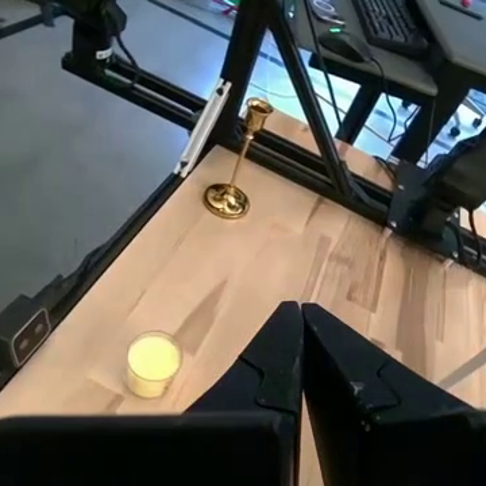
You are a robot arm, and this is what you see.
width across the jarred candle at (153, 350) (centimeters)	5
depth to the jarred candle at (153, 350) (centimeters)	41
